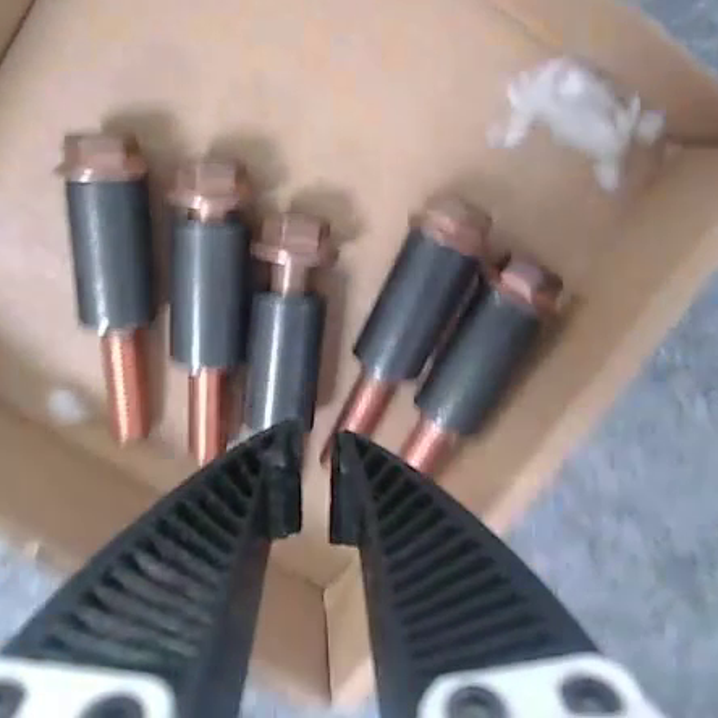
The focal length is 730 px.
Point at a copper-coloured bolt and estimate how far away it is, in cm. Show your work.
Pixel: (128, 388)
Edges: (100, 133), (123, 442)
Size in pixels = sqrt((123 - 100)^2 + (442 - 133)^2) = 310 px
Actual size ≈ 7.5 cm
Distance from the camera = focal length * actual size / size in pixels = 730 * 7.5 / 310 = 17.7 cm
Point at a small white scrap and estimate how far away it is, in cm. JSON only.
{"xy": [573, 104], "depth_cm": 16.3}
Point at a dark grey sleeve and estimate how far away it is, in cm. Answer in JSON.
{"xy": [105, 257], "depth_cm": 16.5}
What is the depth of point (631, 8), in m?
0.137
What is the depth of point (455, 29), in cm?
17.1
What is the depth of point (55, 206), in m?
0.179
